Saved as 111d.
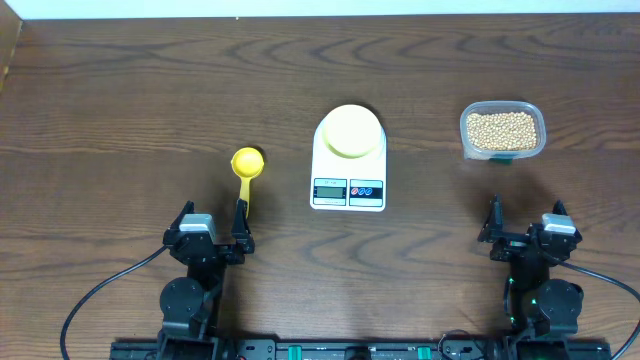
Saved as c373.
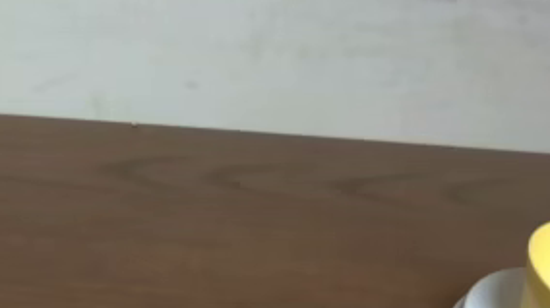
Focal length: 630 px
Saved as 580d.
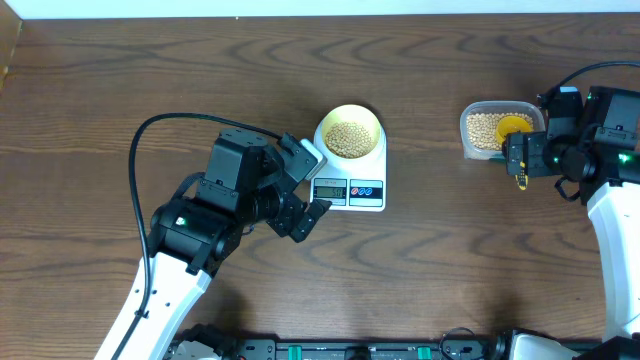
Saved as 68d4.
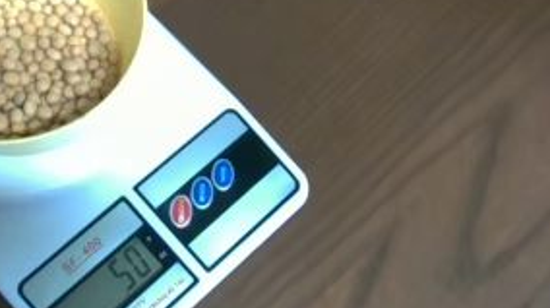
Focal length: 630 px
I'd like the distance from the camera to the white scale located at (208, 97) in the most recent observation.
331mm

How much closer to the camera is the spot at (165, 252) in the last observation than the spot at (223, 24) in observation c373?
280mm

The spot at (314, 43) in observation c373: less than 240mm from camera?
no

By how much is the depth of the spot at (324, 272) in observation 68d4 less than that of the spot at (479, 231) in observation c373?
176mm

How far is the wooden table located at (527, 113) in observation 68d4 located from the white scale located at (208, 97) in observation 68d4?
193mm

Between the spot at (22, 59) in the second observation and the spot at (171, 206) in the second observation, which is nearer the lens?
the spot at (171, 206) in the second observation

